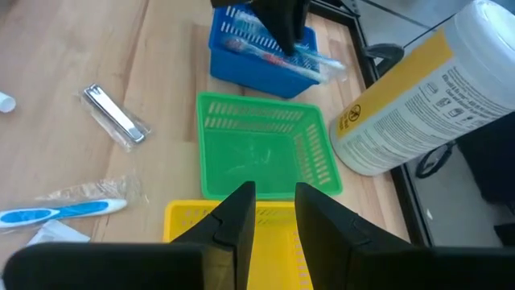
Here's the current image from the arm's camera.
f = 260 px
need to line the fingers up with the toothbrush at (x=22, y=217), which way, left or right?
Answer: Left.
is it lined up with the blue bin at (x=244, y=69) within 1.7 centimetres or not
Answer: No.
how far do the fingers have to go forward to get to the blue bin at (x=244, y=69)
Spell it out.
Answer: Twenty-six centimetres.
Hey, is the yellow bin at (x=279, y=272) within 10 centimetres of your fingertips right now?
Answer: No.
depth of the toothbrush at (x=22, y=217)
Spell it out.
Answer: Twenty-one centimetres.
